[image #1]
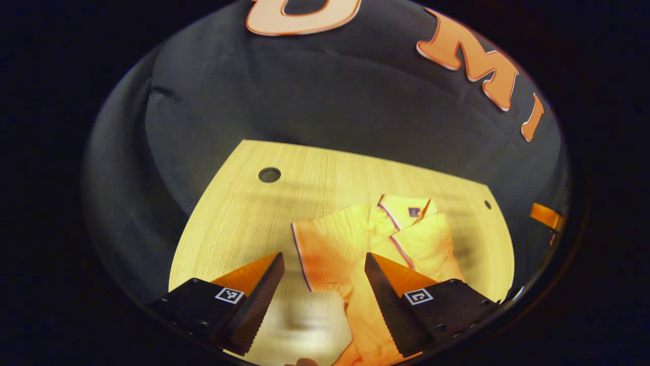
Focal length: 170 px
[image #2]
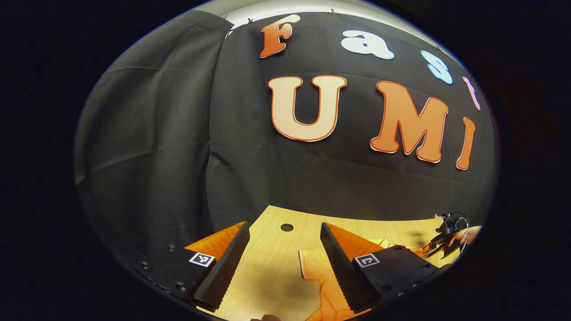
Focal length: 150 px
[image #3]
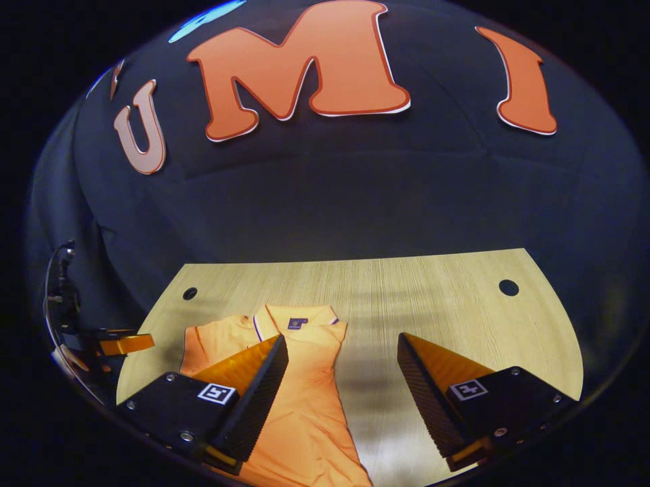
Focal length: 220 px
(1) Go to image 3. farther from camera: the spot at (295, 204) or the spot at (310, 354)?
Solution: The spot at (295, 204), it's more distant.
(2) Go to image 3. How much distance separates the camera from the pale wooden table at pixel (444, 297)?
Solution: It's 0.381m away.
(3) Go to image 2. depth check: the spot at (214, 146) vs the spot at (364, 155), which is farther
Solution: That's the spot at (214, 146).
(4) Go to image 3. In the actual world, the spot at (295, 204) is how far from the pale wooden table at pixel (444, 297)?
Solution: About 0.369m, straight-line.
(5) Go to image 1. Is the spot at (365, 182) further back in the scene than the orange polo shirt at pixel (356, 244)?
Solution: yes
